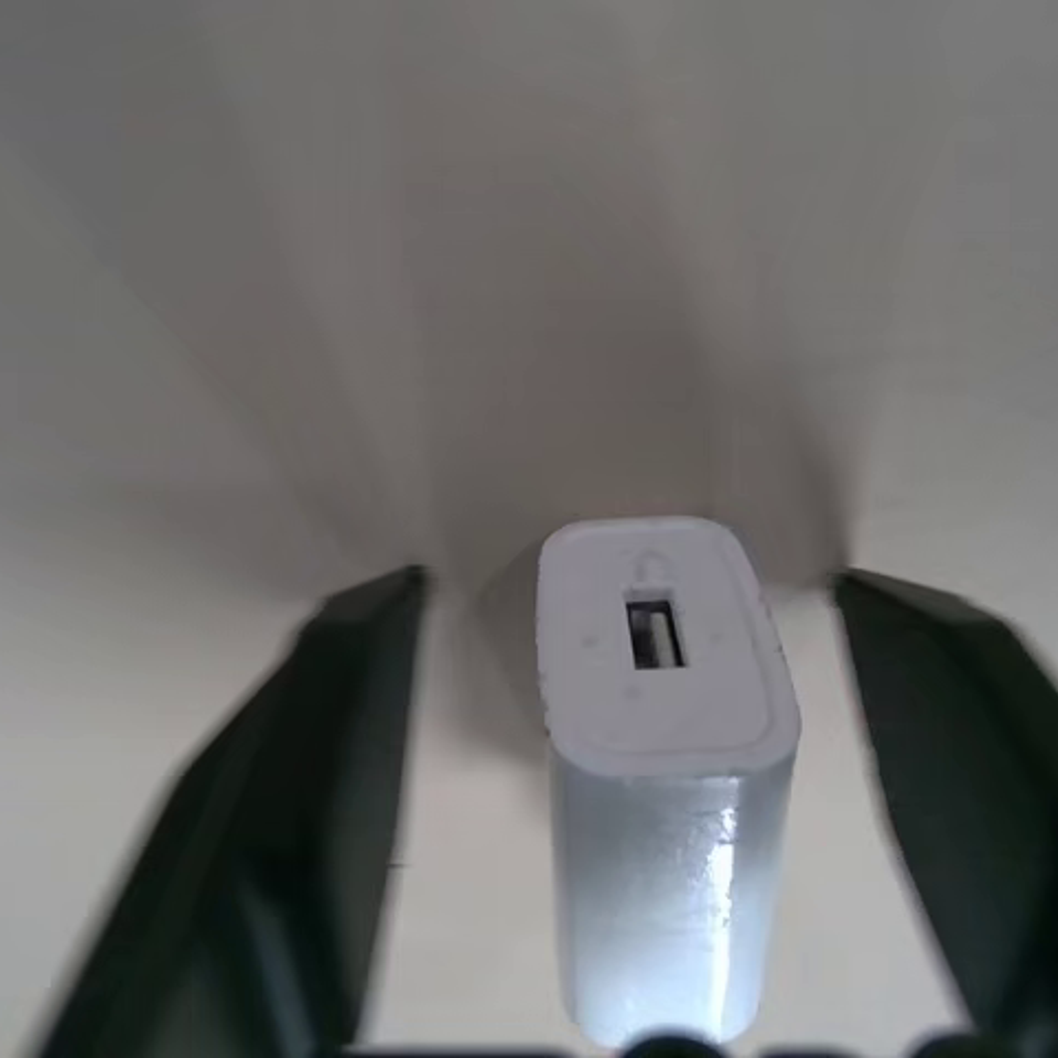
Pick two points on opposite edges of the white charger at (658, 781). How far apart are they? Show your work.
True span ≈ 2.2 cm
Endpoints: (552, 790), (792, 771)
Span in the image = √((792 - 552)² + (790 - 771)²) = 241 px
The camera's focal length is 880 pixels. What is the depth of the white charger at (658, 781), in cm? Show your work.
Distance = focal length × true span / span in the image = 880 × 2.2 / 241 = 8.0 cm
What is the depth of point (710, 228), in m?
0.08
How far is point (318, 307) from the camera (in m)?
0.08
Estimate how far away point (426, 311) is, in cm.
8.4
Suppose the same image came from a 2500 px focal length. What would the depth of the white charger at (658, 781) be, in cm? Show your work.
Distance = focal length × true span / span in the image = 2500 × 2.2 / 241 = 22.8 cm
